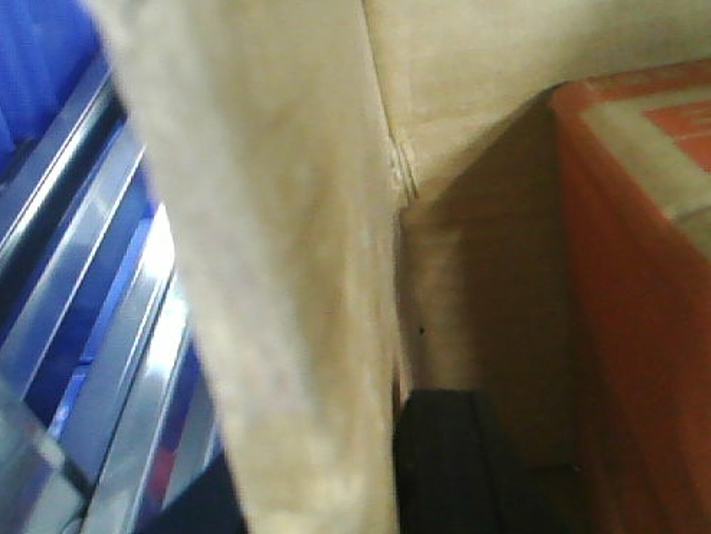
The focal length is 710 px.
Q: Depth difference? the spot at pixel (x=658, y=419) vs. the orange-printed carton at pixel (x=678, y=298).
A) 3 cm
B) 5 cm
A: A)
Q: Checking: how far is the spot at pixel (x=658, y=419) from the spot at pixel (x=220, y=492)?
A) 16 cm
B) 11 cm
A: B)
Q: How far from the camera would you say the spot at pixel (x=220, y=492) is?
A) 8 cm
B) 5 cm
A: A)
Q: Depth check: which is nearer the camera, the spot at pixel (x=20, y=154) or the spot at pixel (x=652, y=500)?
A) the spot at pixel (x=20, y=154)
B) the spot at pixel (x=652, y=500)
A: B)
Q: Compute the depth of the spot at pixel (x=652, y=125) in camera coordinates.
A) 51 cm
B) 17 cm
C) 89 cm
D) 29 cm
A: B)
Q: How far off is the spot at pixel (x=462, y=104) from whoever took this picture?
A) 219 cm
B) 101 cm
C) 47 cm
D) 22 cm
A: D)
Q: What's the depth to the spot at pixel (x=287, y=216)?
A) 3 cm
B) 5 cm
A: B)
